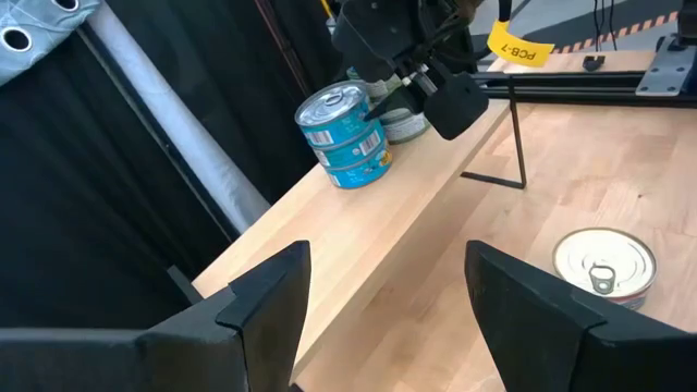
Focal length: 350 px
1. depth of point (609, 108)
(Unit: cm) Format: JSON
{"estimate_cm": 56.0}
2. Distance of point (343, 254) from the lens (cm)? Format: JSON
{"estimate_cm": 34.6}
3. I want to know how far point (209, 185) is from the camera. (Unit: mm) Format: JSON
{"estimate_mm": 1240}
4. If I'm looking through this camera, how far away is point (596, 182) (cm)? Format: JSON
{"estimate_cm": 47.0}
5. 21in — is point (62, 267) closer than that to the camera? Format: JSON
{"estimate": false}
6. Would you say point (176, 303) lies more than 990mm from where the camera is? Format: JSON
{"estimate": true}
